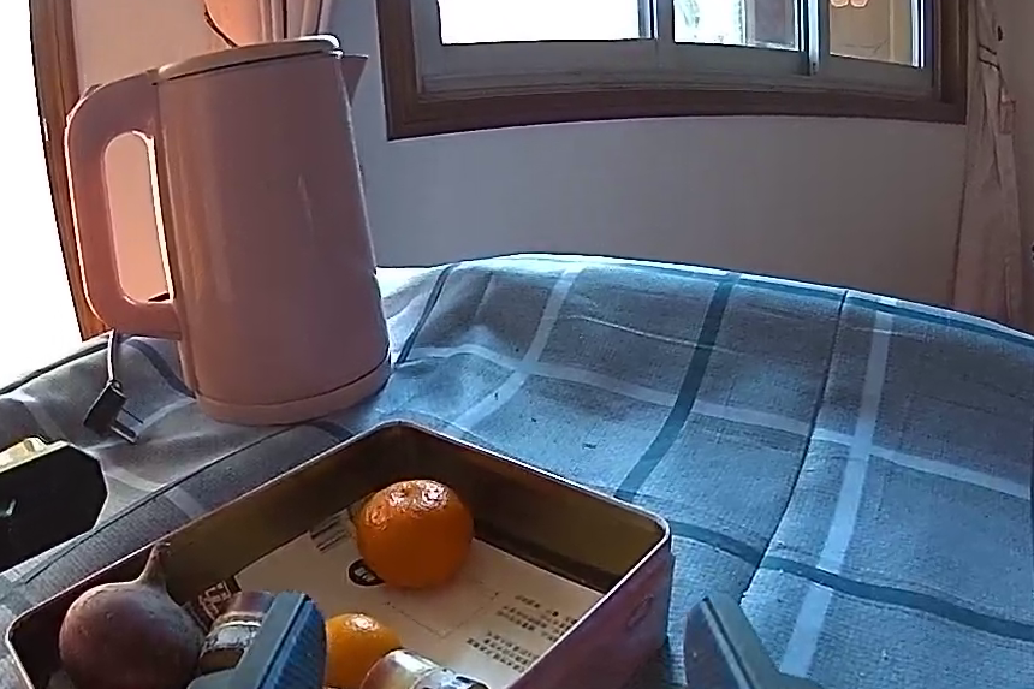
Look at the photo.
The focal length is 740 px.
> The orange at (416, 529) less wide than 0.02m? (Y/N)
N
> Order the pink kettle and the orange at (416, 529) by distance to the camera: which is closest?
orange
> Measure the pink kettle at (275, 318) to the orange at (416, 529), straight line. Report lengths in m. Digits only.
0.202
